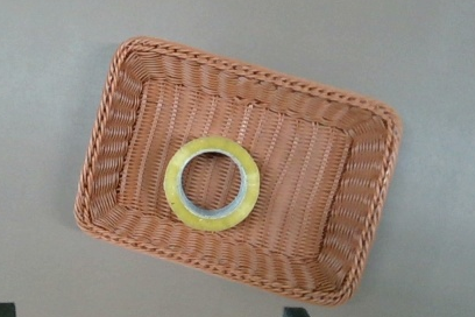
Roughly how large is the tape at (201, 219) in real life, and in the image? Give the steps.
Physical size ≈ 11.9 cm
Edges: (211, 136), (211, 231)
Size in the image = 231 − 136 = 95 px
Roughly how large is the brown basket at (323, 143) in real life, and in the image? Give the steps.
Physical size ≈ 34.6 cm
Edges: (94, 131), (381, 211)
Size in the image = √((381 − 94)² + (211 − 131)²) = 298 px
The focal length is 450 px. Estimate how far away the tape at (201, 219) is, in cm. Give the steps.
Depth = focal length × physical size / size in the image = 450 × 11.9 / 95 = 56.4 cm
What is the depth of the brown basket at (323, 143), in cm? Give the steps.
Depth = focal length × physical size / size in the image = 450 × 34.6 / 298 = 52.2 cm
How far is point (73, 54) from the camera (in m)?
0.597
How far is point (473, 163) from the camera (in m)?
0.566
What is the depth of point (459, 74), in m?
0.564
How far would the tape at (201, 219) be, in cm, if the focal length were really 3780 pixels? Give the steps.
Depth = focal length × physical size / size in the image = 3780 × 11.9 / 95 = 473.5 cm
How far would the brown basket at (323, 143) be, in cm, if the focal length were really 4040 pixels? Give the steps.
Depth = focal length × physical size / size in the image = 4040 × 34.6 / 298 = 469.1 cm
